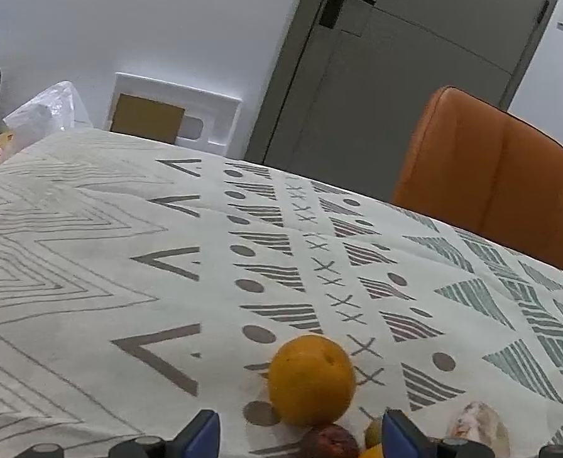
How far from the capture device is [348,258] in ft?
1.172

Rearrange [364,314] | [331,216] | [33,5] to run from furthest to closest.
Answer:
[33,5] → [331,216] → [364,314]

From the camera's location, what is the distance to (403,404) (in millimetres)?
233

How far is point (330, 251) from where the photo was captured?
36.0 cm

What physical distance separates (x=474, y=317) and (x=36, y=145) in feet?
1.331

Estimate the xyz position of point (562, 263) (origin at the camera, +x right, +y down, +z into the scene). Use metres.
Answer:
(0.543, 0.049, 0.790)

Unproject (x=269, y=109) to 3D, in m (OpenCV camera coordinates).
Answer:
(-0.043, -0.422, 1.617)

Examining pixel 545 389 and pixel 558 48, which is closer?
pixel 545 389

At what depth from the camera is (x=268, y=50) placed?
152.5 centimetres

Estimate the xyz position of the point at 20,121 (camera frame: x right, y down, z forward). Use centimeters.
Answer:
(-83.8, -38.0, 132.0)

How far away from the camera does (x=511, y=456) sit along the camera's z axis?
0.217 m

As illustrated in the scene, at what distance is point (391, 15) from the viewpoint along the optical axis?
58.29 inches

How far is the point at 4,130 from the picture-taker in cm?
150.7

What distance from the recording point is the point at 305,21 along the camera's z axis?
4.868 ft

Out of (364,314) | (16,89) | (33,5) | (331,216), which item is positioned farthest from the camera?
(16,89)

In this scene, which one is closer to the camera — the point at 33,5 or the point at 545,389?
the point at 545,389

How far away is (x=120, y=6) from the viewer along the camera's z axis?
55.33 inches

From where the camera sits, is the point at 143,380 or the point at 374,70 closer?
the point at 143,380

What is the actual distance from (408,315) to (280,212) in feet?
0.484

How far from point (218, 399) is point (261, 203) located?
0.731 ft

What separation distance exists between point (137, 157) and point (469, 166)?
22.08 inches

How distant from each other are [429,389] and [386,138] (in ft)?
5.015

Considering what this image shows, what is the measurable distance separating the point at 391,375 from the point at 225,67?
1.467 meters
